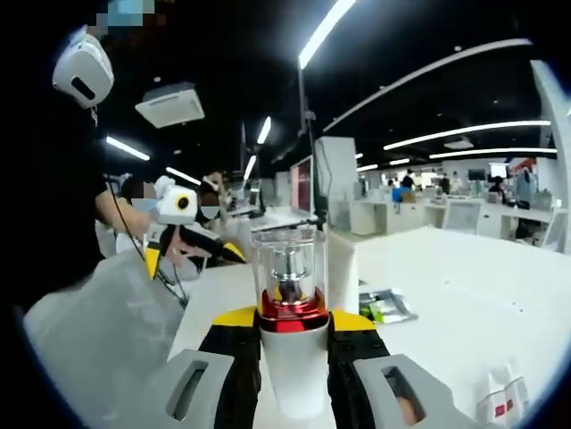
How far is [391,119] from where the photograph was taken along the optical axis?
141.31 inches

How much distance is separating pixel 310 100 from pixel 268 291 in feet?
12.568

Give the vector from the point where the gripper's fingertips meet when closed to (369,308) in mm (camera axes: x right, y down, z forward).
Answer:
(129, 108, 189)

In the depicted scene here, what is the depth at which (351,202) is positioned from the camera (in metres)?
3.940

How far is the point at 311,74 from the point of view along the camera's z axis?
220.7 cm

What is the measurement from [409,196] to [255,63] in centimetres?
296.3

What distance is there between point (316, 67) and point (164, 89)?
2165 mm

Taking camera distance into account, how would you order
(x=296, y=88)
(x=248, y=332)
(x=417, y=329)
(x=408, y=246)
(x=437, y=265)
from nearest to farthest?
(x=248, y=332) < (x=417, y=329) < (x=437, y=265) < (x=296, y=88) < (x=408, y=246)

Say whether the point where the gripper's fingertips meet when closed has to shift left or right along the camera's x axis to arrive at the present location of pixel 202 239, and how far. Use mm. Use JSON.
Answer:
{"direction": "left", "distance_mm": 181}

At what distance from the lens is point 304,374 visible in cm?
8.5

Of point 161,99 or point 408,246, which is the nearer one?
point 408,246

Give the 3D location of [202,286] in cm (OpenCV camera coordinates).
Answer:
(-27.4, 18.3, 47.6)

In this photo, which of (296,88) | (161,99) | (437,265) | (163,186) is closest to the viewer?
(163,186)

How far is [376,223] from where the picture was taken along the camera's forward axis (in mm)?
3777

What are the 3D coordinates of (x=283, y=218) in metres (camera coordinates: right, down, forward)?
(-0.058, -0.021, 0.821)

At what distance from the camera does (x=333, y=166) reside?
4651mm

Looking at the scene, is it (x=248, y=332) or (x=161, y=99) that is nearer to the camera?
(x=248, y=332)

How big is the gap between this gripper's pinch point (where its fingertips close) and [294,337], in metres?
0.048

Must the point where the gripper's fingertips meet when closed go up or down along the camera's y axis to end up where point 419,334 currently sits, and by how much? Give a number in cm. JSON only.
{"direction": "down", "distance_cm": 12.2}

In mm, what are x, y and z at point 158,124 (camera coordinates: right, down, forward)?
(-2385, -1700, 2261)

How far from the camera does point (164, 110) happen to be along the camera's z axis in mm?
1921

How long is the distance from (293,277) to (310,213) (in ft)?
2.200

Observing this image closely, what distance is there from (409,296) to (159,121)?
3619mm

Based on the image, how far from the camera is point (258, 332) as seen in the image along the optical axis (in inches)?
3.17

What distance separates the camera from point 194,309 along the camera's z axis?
0.350m

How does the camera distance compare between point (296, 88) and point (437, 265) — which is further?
point (296, 88)

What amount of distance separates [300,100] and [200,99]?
2.477 m
